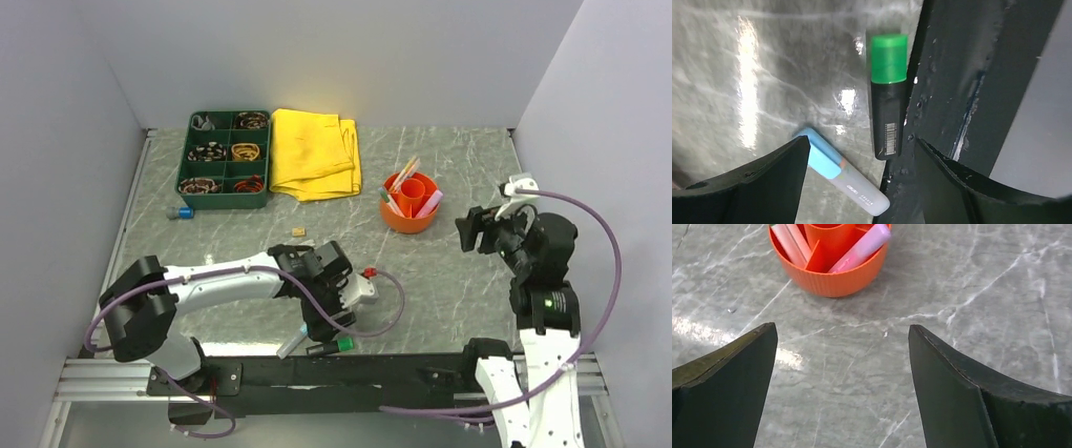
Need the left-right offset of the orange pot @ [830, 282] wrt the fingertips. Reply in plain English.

Approximately 2.1 cm left.

